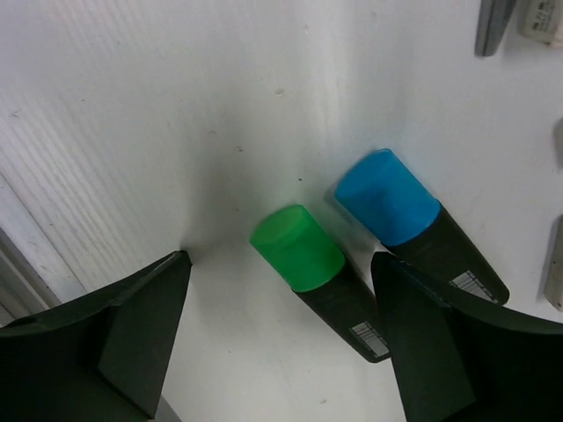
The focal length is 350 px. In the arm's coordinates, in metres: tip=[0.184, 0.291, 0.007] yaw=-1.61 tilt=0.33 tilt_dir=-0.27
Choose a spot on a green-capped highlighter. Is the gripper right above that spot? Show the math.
Green-capped highlighter: at (290, 239)
Going straight down, the gripper lands at: (278, 258)
Error right in the picture ≈ 0.004 m
Error up in the picture ≈ 0.018 m
Picture right, in the arm's axes = (cos(yaw), sin(yaw)) = (cos(-1.61), sin(-1.61)) = (-0.039, -0.999)
Picture up, in the arm's axes = (-sin(yaw), cos(yaw)) = (0.999, -0.039)
Move = error right · picture right + error up · picture up = 0.004 · (-0.039, -0.999) + 0.018 · (0.999, -0.039) = (0.018, -0.005) m
Target = tip + move = (0.184, 0.291) + (0.018, -0.005) = (0.202, 0.286) m
Length of the move = √(0.018² + (-0.005)²) = 0.019 m
Lined up (within 0.02 m)? 0.019 < 0.02, so yes
